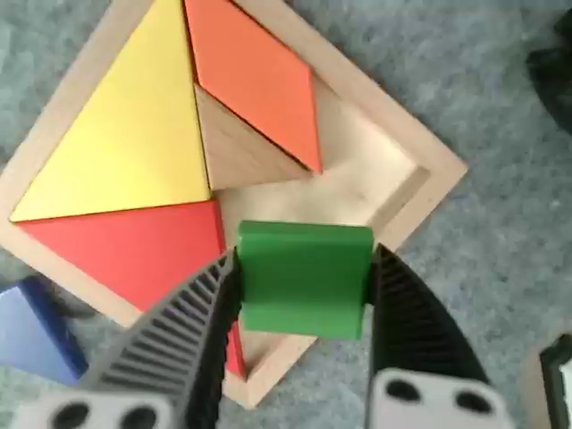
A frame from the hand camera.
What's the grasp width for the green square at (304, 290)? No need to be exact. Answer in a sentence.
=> Edge to edge, the green square at (304, 290) spans 0.03m.
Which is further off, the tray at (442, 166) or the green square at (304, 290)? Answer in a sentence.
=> As for the tray at (442, 166) and the green square at (304, 290), the farther away is the tray.
